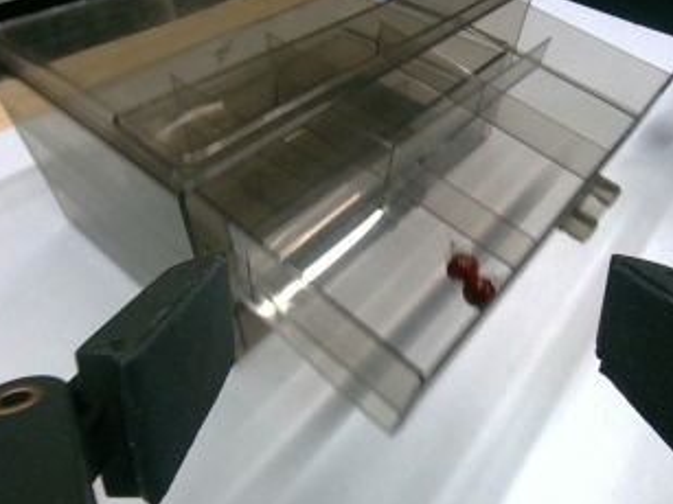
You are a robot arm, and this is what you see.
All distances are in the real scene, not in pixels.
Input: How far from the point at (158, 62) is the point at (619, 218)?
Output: 285 millimeters
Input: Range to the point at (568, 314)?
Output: 241 millimeters
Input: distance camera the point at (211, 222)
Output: 147 millimeters
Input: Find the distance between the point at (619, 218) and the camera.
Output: 289 millimeters
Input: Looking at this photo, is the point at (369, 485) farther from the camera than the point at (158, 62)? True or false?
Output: false
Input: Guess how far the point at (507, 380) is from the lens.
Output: 217 millimeters
